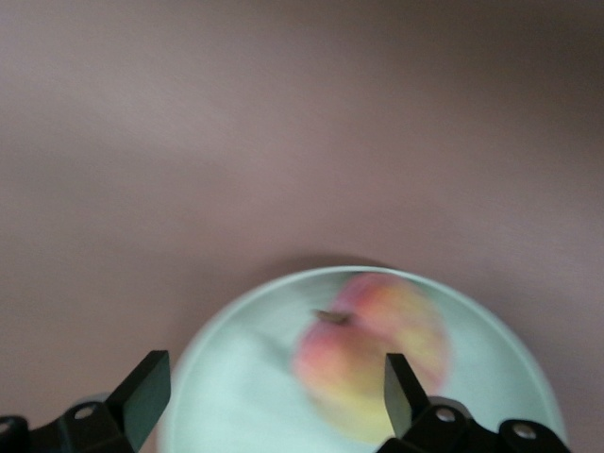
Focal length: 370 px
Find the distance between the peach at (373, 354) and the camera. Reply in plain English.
The peach at (373, 354) has a depth from the camera of 178mm.
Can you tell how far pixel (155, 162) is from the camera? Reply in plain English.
The image puts pixel (155, 162) at a depth of 232mm.
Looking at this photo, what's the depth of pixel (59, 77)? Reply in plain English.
In this image, the depth of pixel (59, 77) is roughly 235mm.
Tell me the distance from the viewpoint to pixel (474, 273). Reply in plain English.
The z-distance from the camera to pixel (474, 273) is 217mm.
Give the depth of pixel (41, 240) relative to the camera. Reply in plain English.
Pixel (41, 240) lies at roughly 241mm from the camera.
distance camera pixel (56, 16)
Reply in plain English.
The range from the camera to pixel (56, 16) is 234mm.
